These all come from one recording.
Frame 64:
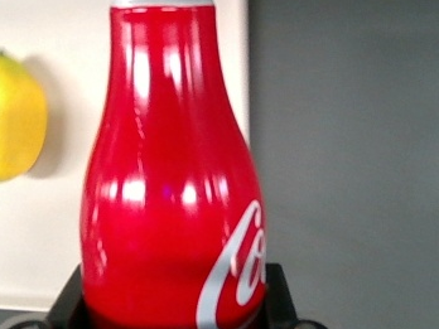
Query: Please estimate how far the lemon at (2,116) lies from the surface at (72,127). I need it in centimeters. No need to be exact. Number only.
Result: 6
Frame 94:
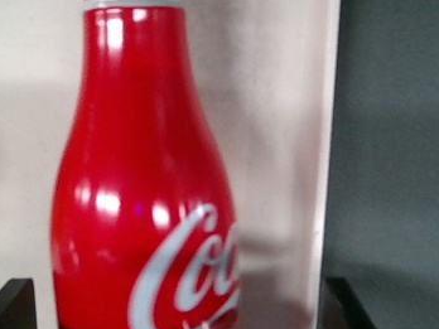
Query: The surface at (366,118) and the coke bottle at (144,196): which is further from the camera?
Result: surface at (366,118)
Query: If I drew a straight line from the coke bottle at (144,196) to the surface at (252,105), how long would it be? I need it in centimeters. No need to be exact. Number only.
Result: 6
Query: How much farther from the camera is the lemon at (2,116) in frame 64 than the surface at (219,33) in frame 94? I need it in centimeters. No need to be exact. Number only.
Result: 12
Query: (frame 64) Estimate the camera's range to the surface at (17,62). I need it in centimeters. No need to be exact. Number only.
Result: 31
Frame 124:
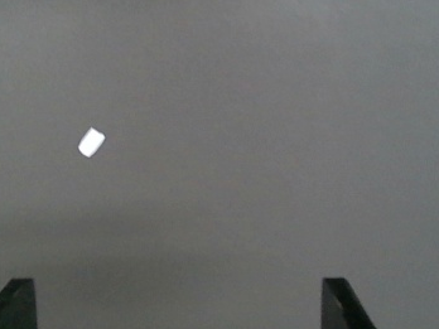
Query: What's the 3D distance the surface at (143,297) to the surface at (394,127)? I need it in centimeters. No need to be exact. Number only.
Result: 34
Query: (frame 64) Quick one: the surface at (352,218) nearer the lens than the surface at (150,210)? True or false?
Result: false
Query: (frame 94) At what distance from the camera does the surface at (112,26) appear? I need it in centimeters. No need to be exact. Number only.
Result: 12
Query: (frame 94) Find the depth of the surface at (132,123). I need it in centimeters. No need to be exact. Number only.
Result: 12
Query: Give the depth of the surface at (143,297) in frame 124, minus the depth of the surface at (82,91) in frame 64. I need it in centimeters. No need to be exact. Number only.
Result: 24
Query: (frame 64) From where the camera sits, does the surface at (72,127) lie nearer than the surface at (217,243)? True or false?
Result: false
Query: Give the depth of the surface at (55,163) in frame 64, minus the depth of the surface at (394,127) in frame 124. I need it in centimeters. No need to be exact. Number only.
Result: -20
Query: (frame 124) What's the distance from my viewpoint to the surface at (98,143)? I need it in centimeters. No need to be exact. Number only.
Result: 54
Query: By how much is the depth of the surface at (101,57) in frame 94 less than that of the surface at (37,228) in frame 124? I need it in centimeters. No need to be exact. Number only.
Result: 44
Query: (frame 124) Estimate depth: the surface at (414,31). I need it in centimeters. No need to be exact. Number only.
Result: 52
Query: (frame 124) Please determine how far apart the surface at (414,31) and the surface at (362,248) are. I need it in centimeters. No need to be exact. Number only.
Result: 25
